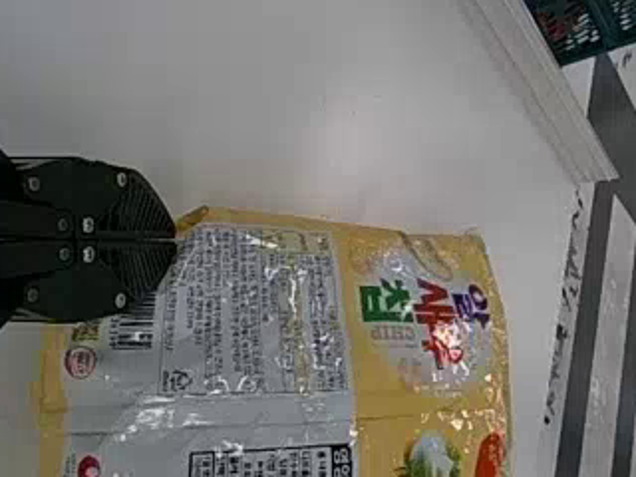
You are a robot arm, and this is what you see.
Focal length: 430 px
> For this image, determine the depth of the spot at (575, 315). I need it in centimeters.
244.4
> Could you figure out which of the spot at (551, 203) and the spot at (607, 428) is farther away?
spot at (607, 428)
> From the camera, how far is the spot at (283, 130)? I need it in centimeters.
26.6
